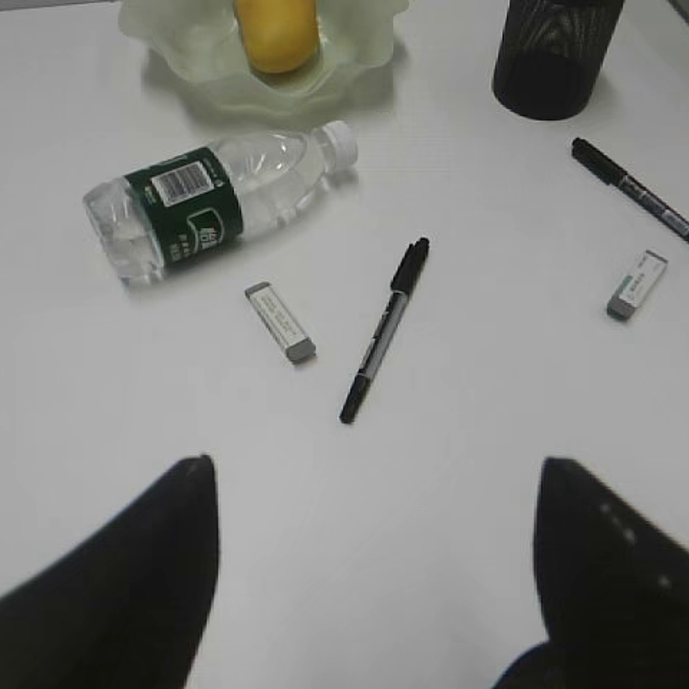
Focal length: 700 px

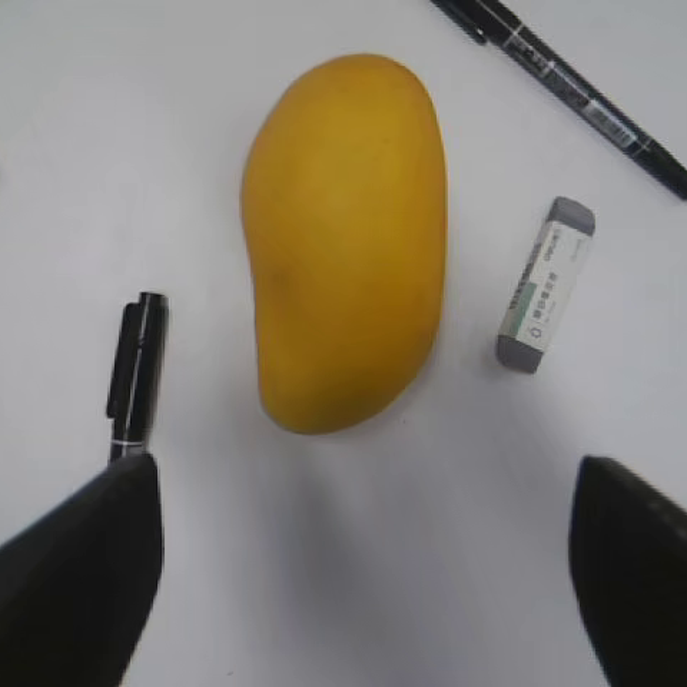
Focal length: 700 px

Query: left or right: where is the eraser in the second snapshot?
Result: right
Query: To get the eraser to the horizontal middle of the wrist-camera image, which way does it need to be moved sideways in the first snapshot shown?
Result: left
